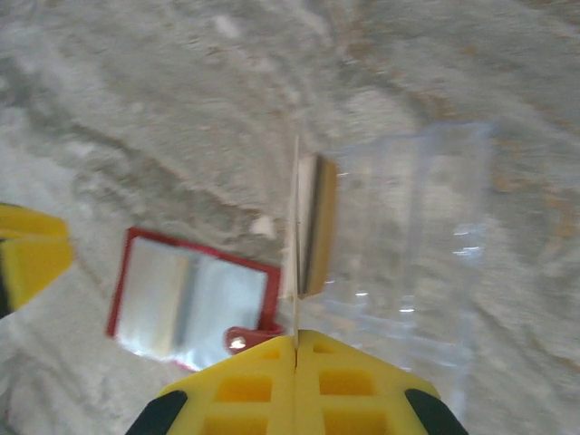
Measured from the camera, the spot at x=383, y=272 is 25 cm away.
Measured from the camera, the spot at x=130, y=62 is 35 cm away.
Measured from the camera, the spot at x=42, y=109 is 39 cm away.
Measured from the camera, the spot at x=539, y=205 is 22 cm away.
